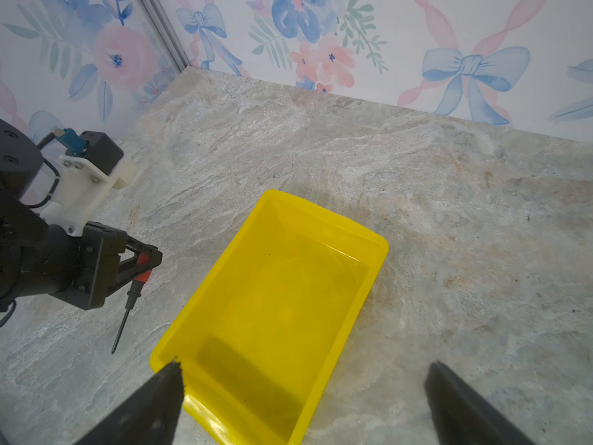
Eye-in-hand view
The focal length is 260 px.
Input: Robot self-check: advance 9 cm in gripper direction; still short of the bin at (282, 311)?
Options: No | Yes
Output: Yes
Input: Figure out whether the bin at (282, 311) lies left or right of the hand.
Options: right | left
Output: left
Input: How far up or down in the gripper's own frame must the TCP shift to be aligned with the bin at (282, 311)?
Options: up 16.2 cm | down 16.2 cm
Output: down 16.2 cm
